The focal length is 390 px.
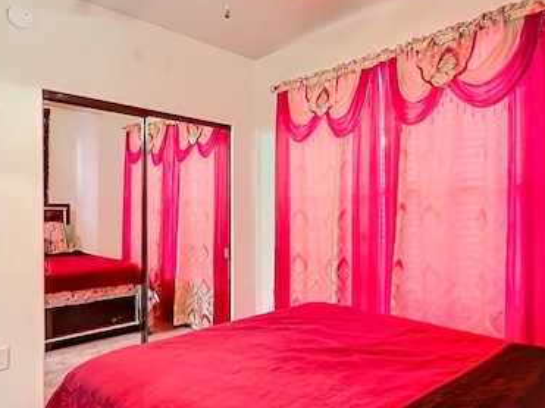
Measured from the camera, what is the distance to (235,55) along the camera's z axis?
346 centimetres

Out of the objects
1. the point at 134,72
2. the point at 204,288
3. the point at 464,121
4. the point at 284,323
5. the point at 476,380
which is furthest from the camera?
the point at 204,288

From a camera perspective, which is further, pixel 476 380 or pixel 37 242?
pixel 37 242

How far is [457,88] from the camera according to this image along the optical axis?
218 cm

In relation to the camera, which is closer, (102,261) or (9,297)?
(9,297)

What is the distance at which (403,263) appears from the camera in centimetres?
238

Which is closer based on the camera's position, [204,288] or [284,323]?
[284,323]

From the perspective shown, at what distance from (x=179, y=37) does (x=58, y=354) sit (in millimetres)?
2458

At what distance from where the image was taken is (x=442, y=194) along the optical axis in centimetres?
224

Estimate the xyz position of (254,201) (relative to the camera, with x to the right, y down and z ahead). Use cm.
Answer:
(-16, -1, 356)

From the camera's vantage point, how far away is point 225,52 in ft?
11.1

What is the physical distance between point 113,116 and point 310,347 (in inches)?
85.5

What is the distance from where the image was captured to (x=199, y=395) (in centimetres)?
107

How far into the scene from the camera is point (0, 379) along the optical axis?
7.02 ft

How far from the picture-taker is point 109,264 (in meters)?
2.88

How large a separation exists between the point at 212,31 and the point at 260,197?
55.4 inches

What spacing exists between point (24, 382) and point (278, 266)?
6.06ft

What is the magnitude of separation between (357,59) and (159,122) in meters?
1.52

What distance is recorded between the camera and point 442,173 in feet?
7.35

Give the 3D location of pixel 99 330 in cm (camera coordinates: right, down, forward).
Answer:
(-126, 93, 277)

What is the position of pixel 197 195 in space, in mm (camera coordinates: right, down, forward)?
(-644, -60, 3337)

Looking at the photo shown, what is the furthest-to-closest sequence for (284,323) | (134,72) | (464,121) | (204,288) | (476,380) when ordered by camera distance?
1. (204,288)
2. (134,72)
3. (464,121)
4. (284,323)
5. (476,380)

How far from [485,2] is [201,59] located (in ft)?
6.62
